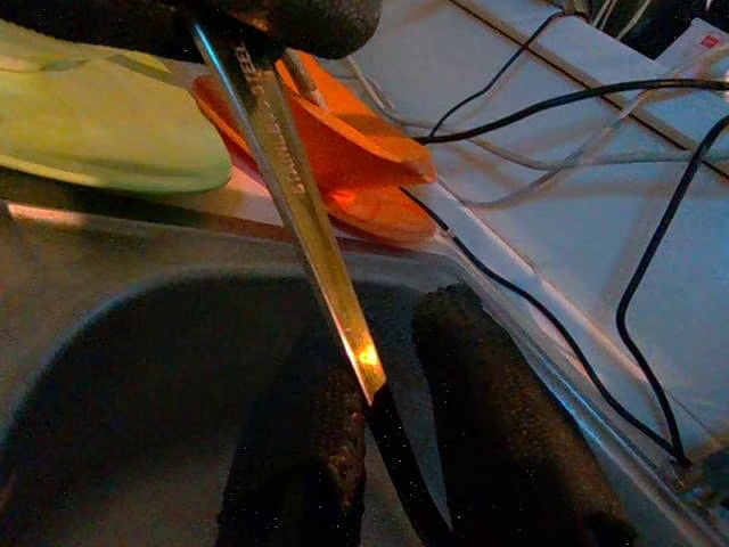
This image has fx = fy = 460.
Judging by depth only, is the thin metal utensil @ 299,199 nearer to the viewer than the point at 524,300? Reply YES or NO.
YES.
Nearer to camera: the point at 428,138, or the point at 621,356?
point at 621,356
Give me the range from the camera to the point at 609,84. (in centimeters)
39.6
From this vantage point, how far off is the point at 195,23 (centimeters)?
6.4
does the point at 697,414 exceed 21 centimetres in distance from the camera
Reply YES or NO.
YES.
Depth estimate for the point at 357,465, please. (in centimeters)
6.3
How far would I have to move to get from the thin metal utensil @ 299,199 to the point at 609,84 in a straight line (centimeters)?
41.9
